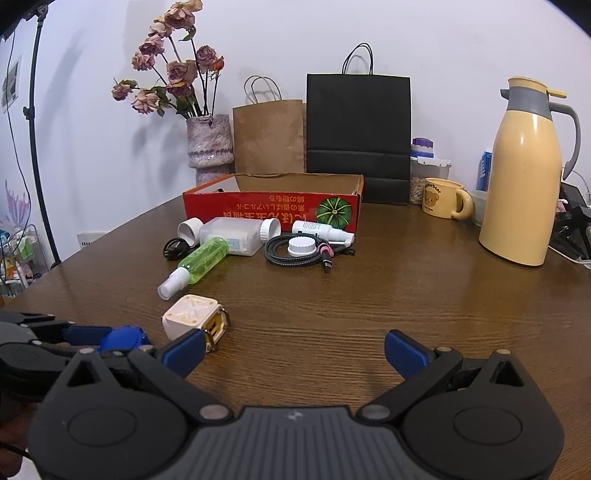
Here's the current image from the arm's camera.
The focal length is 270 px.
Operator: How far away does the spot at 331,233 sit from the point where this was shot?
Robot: 0.408m
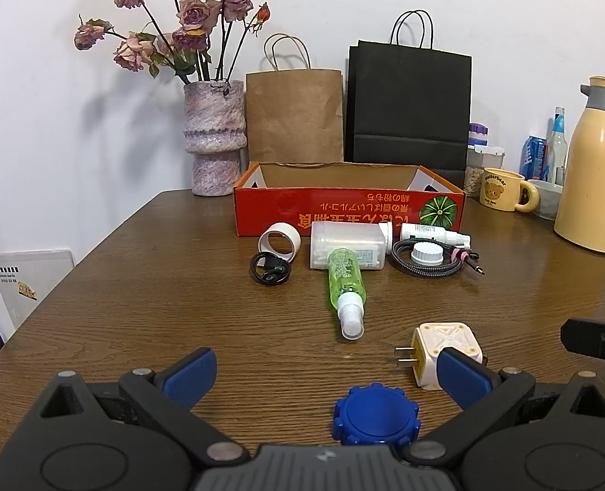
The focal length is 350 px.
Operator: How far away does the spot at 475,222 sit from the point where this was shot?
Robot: 0.566m
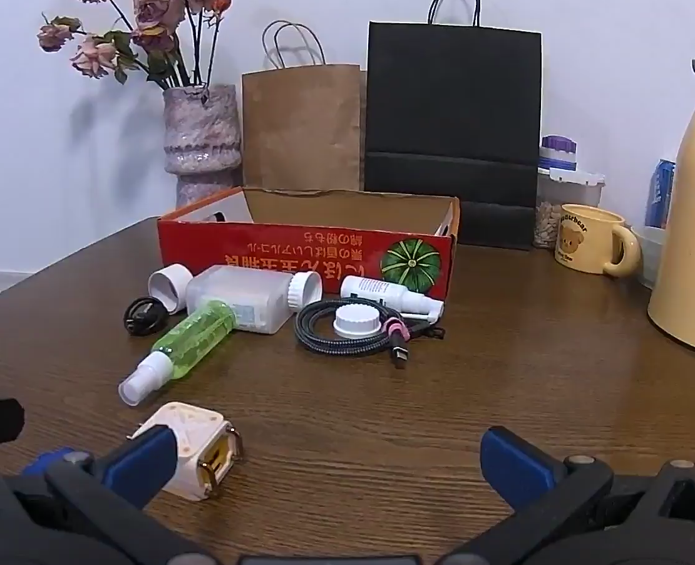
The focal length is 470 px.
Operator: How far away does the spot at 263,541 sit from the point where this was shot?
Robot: 0.194m
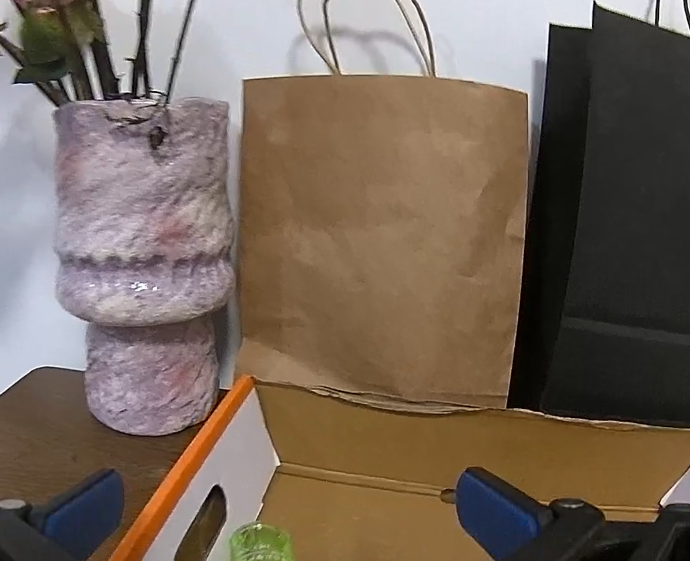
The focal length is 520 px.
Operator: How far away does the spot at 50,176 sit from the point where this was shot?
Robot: 0.430m
